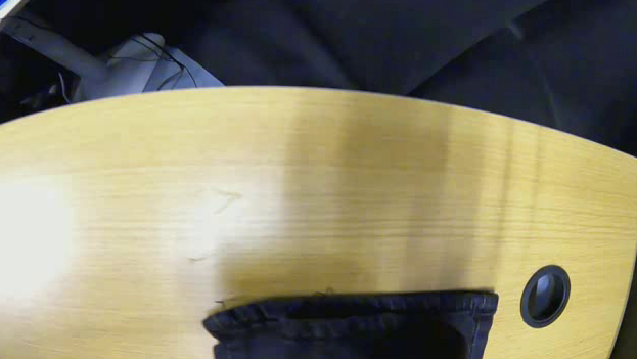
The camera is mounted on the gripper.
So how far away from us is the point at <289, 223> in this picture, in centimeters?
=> Roughly 17.9 cm.
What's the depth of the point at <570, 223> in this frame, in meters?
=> Roughly 0.200 m.
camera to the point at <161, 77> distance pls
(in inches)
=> Roughly 36.9 in.
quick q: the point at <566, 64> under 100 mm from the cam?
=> No.
